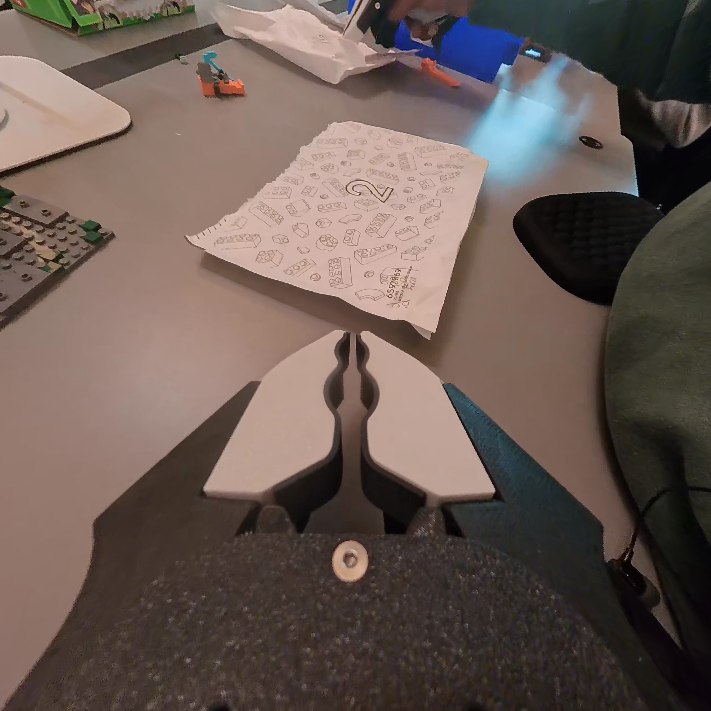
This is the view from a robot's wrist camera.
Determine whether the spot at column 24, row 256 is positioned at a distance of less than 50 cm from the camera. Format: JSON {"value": true}
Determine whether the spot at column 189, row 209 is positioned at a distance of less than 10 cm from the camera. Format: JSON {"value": false}
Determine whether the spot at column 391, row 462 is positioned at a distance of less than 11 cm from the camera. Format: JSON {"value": true}
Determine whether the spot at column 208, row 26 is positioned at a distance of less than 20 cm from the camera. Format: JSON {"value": false}
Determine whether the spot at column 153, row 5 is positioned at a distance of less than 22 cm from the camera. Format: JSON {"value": false}
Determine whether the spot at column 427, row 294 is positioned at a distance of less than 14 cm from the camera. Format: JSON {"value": false}
